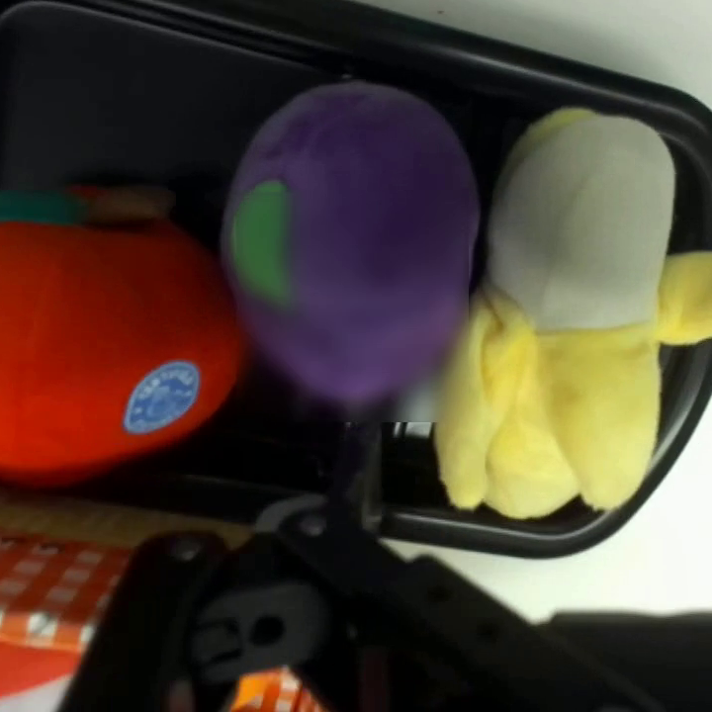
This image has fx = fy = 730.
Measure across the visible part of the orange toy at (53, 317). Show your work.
Physical span ≈ 7.1 cm
Opposite edges: (3, 191), (112, 463)
Apparent span = √((112 - 3)² + (463 - 191)²) = 293 px
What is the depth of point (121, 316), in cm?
16.5
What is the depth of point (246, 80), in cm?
21.5
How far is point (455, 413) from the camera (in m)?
0.20
